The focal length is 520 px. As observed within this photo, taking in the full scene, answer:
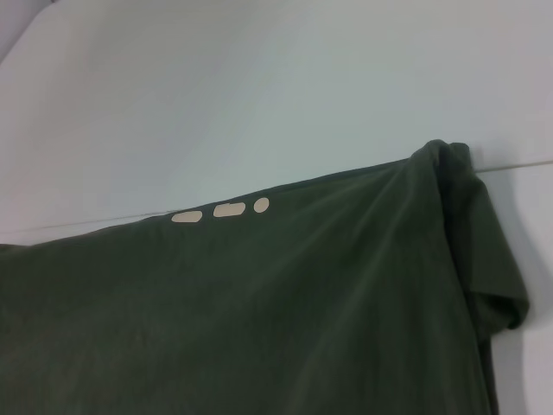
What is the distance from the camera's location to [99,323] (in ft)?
1.370

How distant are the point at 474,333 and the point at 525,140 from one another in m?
0.150

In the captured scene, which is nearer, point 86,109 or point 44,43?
point 86,109

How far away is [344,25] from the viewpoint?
0.546 m

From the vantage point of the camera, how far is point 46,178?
644 millimetres

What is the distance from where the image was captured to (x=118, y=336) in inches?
15.49

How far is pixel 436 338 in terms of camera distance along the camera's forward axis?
0.279 m

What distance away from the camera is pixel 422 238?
1.021 feet

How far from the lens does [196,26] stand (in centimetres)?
70.9

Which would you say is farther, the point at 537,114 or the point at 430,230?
the point at 537,114

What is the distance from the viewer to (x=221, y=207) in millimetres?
452

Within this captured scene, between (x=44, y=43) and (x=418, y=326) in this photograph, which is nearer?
(x=418, y=326)

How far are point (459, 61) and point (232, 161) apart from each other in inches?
8.49

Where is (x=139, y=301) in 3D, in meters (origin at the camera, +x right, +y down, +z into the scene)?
(-0.114, 0.074, 0.424)

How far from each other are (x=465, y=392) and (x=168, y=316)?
0.218 metres

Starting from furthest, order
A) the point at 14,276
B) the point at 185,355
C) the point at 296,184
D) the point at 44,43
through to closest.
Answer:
the point at 44,43 > the point at 14,276 > the point at 296,184 > the point at 185,355

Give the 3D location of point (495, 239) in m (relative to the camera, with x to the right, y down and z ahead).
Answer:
(0.122, 0.017, 0.300)

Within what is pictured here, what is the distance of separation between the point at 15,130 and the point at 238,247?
0.534 m

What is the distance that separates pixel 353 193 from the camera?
0.381 metres

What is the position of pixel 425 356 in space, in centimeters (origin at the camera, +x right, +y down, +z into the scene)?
(7.5, 7.7, 27.6)

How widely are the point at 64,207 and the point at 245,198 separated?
0.247 meters

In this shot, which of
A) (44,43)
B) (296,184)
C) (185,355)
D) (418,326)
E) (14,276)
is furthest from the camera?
(44,43)

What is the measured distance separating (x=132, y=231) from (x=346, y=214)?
221 mm
